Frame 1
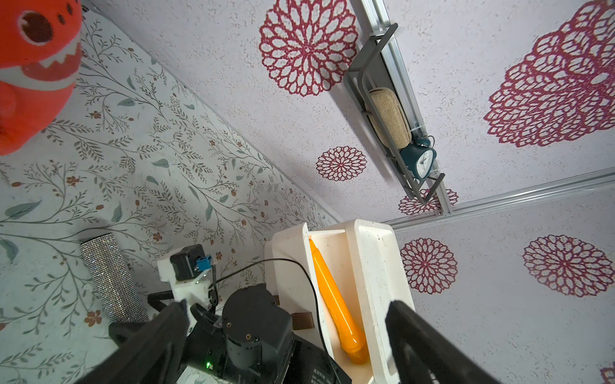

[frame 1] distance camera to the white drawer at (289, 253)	36.4 cm.
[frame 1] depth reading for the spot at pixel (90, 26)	37.7 cm.
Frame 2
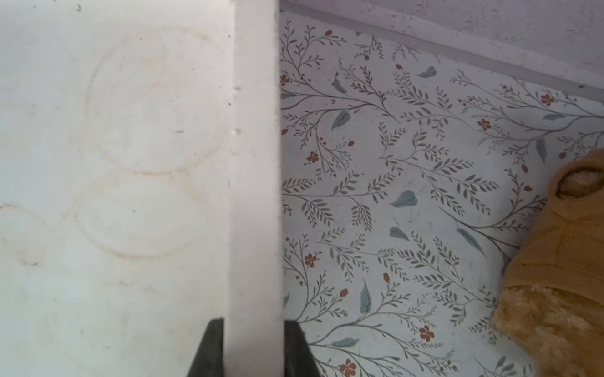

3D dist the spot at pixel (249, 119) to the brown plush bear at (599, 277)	34.2 cm.
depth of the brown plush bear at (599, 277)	29.9 cm.
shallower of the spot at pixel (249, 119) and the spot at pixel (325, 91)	The spot at pixel (249, 119).
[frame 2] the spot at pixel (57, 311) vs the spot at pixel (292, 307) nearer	The spot at pixel (57, 311).
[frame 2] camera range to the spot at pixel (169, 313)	10.2 cm.
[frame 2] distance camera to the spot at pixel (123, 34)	11.9 cm.
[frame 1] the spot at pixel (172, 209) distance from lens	40.3 cm.
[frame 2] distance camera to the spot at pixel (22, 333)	9.3 cm.
